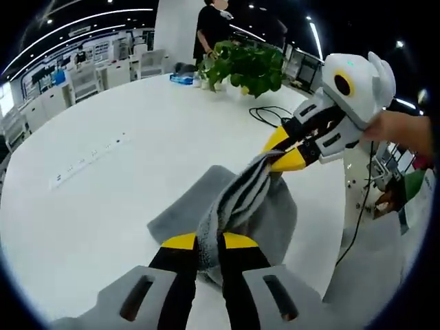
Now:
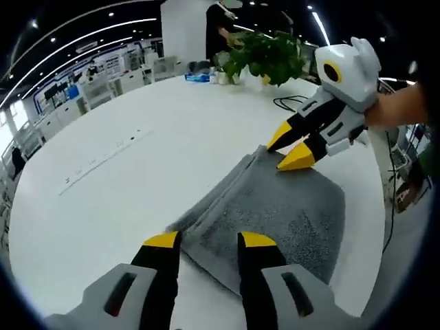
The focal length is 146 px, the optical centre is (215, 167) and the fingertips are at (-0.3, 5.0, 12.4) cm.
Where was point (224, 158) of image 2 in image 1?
[198, 166]
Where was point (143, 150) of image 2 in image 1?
[128, 154]
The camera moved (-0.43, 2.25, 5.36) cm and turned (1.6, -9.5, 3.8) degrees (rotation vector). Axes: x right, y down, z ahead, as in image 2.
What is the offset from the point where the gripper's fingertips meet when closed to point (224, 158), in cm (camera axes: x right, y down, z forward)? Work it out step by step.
Same point in image 1: (198, 166)
Lens distortion: small
Without the rotation = (198, 166) rotated by (-1.6, 9.5, -3.8) degrees = (222, 170)
Shift in y = 170 − 158 = 12 px
Pixels from centre = 170 − 167 = 3 px
Depth = (focal length × move down − pixels from centre × move ahead) ÷ shift = (146 × 2.25 − 3 × 5.36) ÷ 12 = (328.5 − 16.08) ÷ 12 = 312.42 ÷ 12 = 26.0 cm
Right of the camera = (x − centre x) × depth ÷ focal length = (224 − 215) × 26.0 ÷ 146 = 1.6 cm
Down from the camera = (y − centre y) × depth ÷ focal length = (158 − 167) × 26.0 ÷ 146 = -1.6 cm
From the fingertips = (right, down, depth) − fingertips = (1.6, -1.6, 26.0) − (-0.3, 5.0, 12.4) = (1.9, -6.6, 13.6) cm
Between the fingers? no
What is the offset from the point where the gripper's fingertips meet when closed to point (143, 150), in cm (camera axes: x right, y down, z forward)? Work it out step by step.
Same point in image 1: (128, 154)
Lens distortion: too large to triangulate
Depth by eye ≈ 27.0 cm
Right of the camera ≈ -14.8 cm
Down from the camera ≈ -3.4 cm
From the fingertips = (right, down, depth) − fingertips = (-14.8, -3.4, 27.0) − (-0.3, 5.0, 12.4) = (-14.5, -8.4, 14.6) cm
Between the fingers? no
